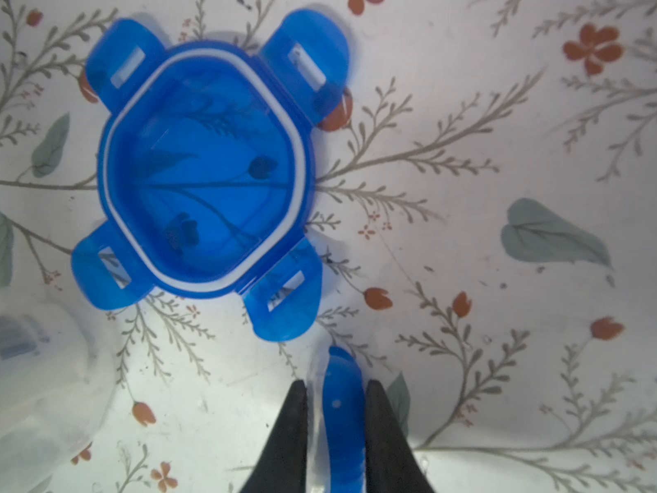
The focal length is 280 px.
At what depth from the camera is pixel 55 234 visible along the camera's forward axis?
0.13 meters

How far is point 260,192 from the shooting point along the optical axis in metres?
0.10

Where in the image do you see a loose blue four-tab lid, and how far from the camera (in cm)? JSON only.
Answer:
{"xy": [201, 180], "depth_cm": 10.9}

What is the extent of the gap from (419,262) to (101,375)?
140 millimetres

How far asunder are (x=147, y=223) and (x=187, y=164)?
28mm

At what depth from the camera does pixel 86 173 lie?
0.12 metres

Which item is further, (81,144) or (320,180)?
(81,144)

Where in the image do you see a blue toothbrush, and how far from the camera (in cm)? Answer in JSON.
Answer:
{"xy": [343, 410], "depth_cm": 9.1}

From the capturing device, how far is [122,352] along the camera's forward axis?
123 millimetres

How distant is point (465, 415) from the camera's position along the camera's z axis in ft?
0.30

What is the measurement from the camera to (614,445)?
8.4 cm

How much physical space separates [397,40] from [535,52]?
43 mm

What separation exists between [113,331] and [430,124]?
151 mm

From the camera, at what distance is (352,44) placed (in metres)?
0.10

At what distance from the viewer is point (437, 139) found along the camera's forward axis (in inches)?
3.57

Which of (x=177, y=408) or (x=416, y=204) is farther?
(x=177, y=408)

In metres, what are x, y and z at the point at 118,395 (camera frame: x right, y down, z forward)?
(-0.092, 0.061, 0.125)

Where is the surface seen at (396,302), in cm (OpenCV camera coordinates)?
(2.4, 1.8, 9.6)

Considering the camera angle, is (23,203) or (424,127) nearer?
(424,127)
